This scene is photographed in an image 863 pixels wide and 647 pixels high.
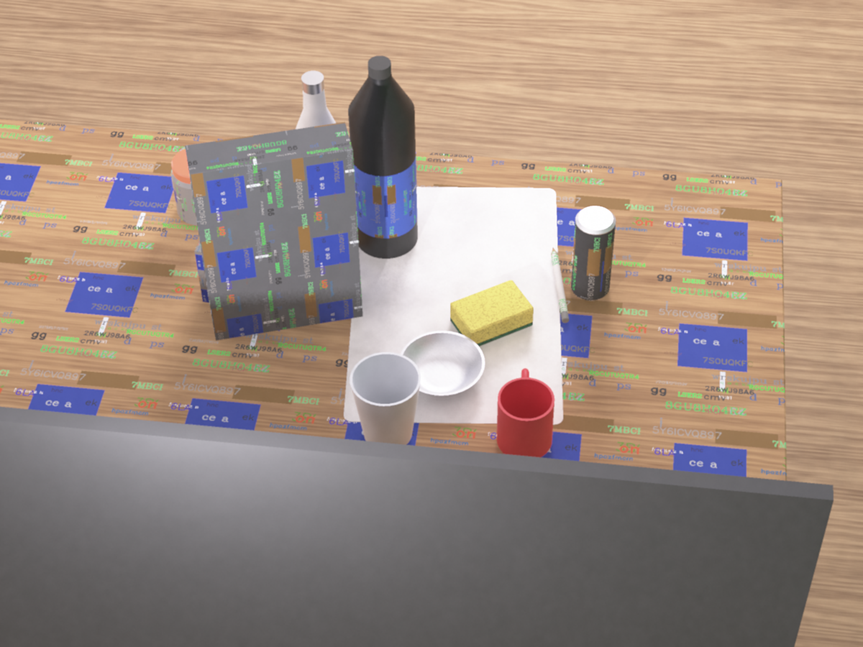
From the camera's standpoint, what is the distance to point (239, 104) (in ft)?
11.895

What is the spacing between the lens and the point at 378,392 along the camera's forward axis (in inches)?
84.54

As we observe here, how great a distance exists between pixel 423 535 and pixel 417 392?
229 millimetres

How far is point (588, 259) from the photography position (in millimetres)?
2250

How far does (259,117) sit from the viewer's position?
3.596 m

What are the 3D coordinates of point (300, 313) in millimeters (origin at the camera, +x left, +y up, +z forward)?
(174, 14, 2264)

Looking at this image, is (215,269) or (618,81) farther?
(618,81)

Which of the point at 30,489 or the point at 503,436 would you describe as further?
the point at 503,436

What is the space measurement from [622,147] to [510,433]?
153.7cm

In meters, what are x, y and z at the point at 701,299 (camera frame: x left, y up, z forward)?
(-0.368, 0.033, 2.311)

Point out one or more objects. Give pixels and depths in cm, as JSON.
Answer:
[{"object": "can", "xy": [592, 253], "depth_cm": 223.9}, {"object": "bowl", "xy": [445, 362], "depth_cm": 223.2}]

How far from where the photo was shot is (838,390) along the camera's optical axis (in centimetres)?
306.0

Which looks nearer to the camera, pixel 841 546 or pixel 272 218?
pixel 272 218

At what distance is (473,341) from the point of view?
7.353 feet

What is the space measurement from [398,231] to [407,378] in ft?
0.959

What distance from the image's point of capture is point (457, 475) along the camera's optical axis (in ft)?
5.960

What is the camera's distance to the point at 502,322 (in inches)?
88.33

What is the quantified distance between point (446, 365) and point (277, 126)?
4.818 feet
